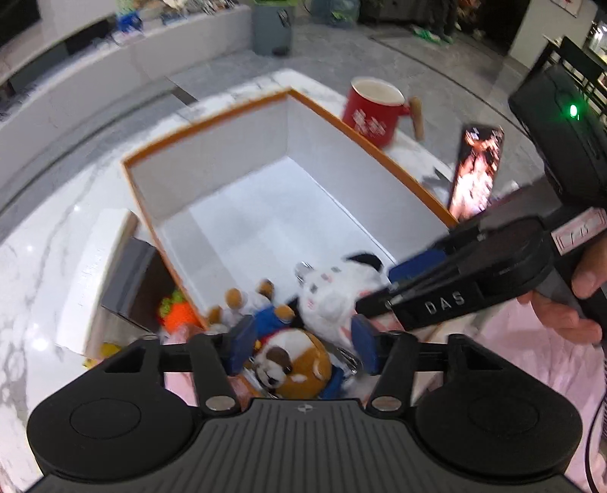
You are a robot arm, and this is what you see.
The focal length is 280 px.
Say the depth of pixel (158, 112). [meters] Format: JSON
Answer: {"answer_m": 1.064}
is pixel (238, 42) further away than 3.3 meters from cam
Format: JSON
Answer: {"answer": false}
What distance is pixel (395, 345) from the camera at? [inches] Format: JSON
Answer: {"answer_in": 3.5}
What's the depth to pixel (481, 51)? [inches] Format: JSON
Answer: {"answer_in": 81.1}
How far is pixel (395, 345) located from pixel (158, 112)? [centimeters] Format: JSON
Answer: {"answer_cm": 137.7}
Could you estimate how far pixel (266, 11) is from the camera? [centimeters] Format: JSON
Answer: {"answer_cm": 109.2}
